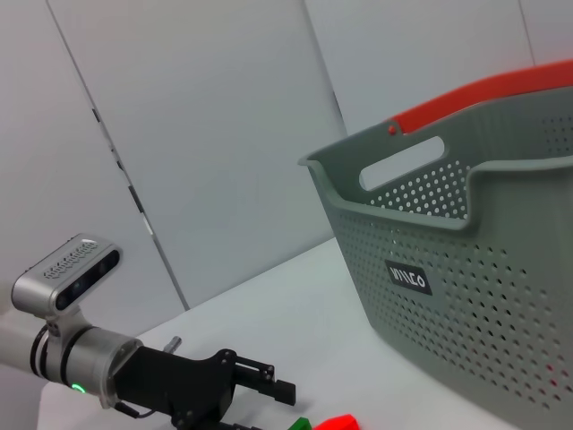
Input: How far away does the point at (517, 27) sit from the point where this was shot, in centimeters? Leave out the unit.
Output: 58.3
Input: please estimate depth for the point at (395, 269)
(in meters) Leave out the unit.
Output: 0.434
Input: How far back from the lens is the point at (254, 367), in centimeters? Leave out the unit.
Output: 49.9
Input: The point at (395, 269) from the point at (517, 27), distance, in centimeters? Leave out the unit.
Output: 32.5
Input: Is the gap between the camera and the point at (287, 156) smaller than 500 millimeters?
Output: no
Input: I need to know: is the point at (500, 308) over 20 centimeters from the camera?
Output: yes
